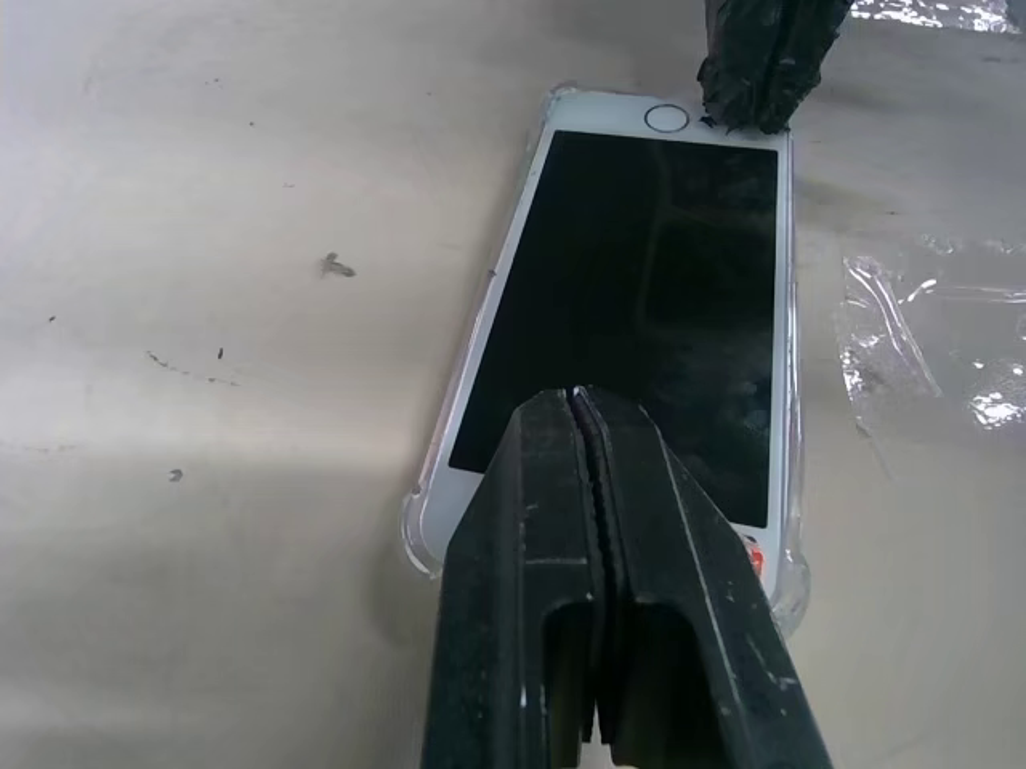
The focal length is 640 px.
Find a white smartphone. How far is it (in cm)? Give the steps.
Pixel: (643, 273)
Opposite edges: (472, 328), (792, 358)
Span in pixels = sqrt((792 - 472)^2 + (358 - 328)^2) = 321 px
Real span: about 5.9 cm
Depth = focal length * real span / span in pixels = 640 * 5.9 / 321 = 11.8 cm
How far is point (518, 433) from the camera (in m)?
0.086
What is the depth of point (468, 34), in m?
0.176
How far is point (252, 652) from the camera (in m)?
0.087
